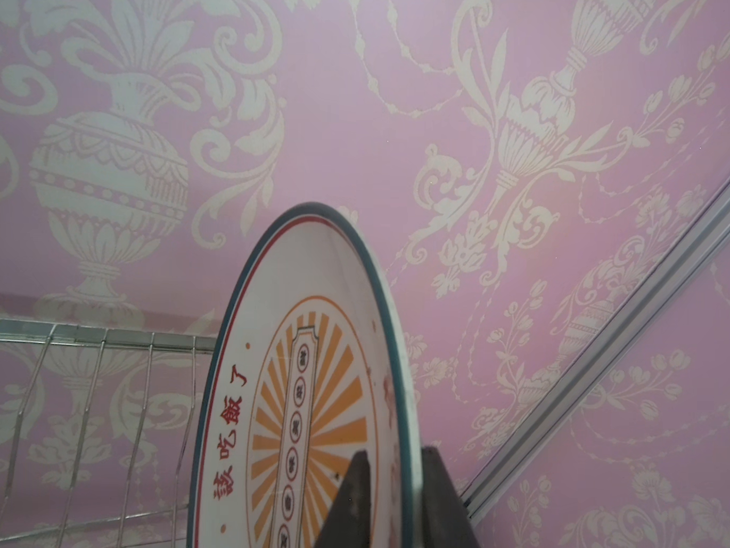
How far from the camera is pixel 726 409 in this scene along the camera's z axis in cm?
40.2

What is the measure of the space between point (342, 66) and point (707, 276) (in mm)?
524

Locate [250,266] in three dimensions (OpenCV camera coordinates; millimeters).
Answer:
(-56, -4, 186)

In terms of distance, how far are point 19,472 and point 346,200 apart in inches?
14.06

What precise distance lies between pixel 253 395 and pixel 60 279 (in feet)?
0.573

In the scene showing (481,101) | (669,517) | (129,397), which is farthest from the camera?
(669,517)

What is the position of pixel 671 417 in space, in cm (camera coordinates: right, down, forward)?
(40.5, 17.7, 44.7)

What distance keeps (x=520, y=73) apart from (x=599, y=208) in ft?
0.625

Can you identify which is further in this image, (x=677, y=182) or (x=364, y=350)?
(x=677, y=182)

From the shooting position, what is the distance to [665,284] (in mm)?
451

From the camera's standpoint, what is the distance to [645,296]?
46.9cm

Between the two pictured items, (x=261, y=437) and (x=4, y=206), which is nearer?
(x=261, y=437)

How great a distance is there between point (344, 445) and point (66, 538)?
17.22 inches

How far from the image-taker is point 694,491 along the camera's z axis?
0.415 metres

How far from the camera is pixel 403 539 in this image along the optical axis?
0.071m

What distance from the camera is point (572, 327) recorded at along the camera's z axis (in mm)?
485

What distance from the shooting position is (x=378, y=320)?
0.313 feet

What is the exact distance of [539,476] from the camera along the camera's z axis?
587 millimetres

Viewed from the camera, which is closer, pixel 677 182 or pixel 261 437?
pixel 261 437

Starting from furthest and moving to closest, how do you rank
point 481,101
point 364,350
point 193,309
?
point 193,309 → point 481,101 → point 364,350

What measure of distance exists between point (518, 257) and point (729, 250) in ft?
0.994

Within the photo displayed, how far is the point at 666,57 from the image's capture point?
0.976ft

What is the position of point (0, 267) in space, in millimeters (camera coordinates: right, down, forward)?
(-232, -5, 250)
